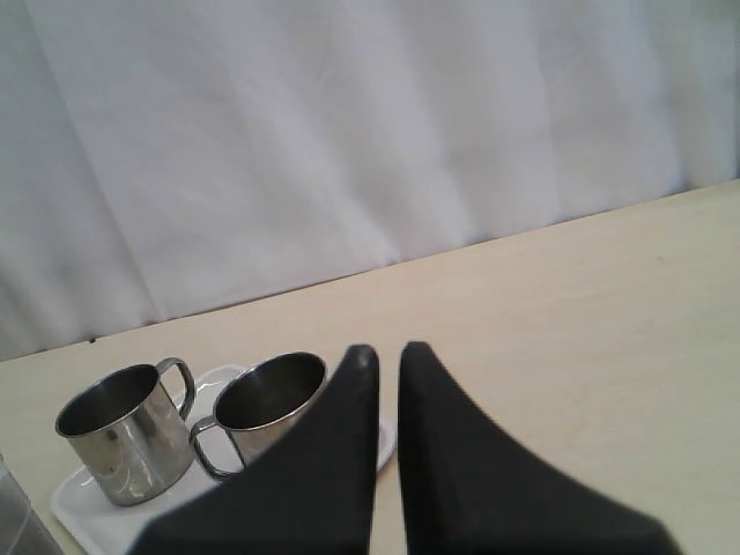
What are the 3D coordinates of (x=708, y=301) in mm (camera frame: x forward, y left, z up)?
(475, -280, -38)

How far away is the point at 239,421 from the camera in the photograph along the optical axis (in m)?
0.41

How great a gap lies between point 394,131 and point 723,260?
0.35 meters

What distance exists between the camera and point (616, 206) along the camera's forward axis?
26.76 inches

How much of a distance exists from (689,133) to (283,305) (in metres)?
0.51

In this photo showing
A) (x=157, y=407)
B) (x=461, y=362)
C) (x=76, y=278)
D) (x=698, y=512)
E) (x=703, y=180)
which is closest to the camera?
(x=698, y=512)

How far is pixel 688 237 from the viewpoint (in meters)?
0.57

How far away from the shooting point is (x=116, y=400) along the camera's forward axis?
45.9 cm

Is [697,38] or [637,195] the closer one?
[697,38]

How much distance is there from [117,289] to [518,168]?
536mm

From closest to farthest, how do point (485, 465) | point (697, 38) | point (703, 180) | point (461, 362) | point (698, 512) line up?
point (485, 465), point (698, 512), point (461, 362), point (697, 38), point (703, 180)

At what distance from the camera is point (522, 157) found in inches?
26.05

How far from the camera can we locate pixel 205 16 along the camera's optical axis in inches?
24.17

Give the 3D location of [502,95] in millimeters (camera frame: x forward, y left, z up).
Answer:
(635, -147, 178)

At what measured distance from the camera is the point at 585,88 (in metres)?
0.63

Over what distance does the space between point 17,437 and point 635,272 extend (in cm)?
65.5

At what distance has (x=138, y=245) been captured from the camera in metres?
0.73

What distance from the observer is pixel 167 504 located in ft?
1.45

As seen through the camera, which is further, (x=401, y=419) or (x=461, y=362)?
(x=461, y=362)

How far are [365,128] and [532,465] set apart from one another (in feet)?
2.00

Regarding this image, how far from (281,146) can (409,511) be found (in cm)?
60.3

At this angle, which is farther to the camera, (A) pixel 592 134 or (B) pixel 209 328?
(B) pixel 209 328

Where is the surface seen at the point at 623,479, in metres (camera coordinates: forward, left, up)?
(0.349, -0.154, -0.136)
